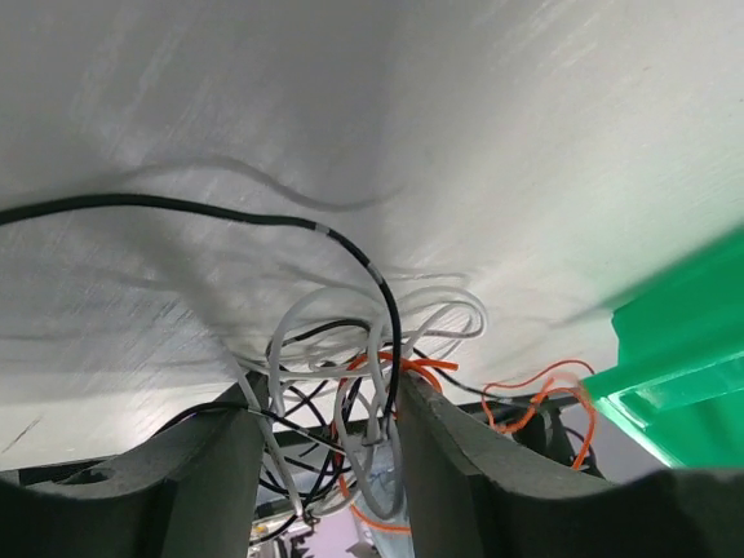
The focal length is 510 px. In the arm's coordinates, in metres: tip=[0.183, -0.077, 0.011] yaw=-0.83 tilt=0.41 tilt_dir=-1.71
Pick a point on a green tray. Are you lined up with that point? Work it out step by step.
Green tray: pixel (673, 390)
Spot straight below the gripper: (327, 374)
Offset right in the image ≈ 0.130 m
Offset up in the image ≈ -0.046 m
Image right, in the arm's axes = (cos(yaw), sin(yaw)) = (cos(-0.83), sin(-0.83)) = (0.675, -0.738)
Image up, in the arm's axes = (-sin(yaw), cos(yaw)) = (0.738, 0.675)
Move = offset right × image right + offset up × image up = 0.130 × (0.675, -0.738) + (-0.046) × (0.738, 0.675) = (0.054, -0.127) m
Goal = tip + move = (0.183, -0.077) + (0.054, -0.127) = (0.237, -0.204) m
Length of the move = √(0.054² + (-0.127)²) = 0.138 m
Lined up (within 0.02 m)? 0.138 ≥ 0.02, so no
